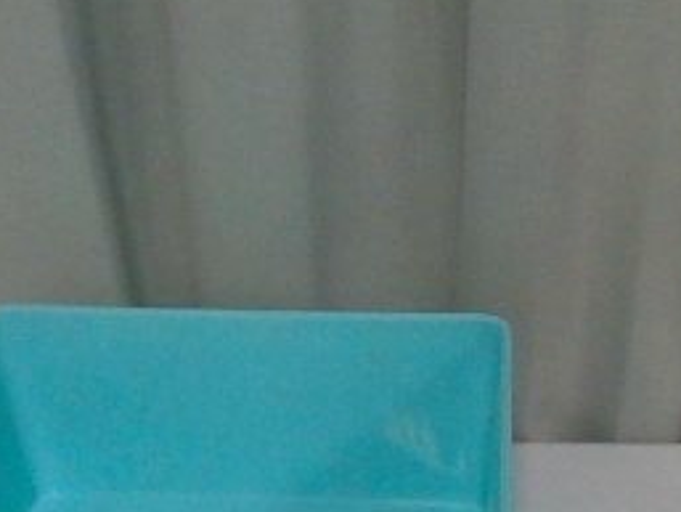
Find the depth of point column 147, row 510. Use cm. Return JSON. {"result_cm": 52.3}
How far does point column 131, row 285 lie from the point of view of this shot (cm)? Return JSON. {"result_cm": 54.2}
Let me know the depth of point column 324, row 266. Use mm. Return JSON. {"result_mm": 524}
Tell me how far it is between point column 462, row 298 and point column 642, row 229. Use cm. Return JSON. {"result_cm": 9.3}
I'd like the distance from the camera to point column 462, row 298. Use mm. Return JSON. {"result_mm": 522}
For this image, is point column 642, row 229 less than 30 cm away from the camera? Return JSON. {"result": false}
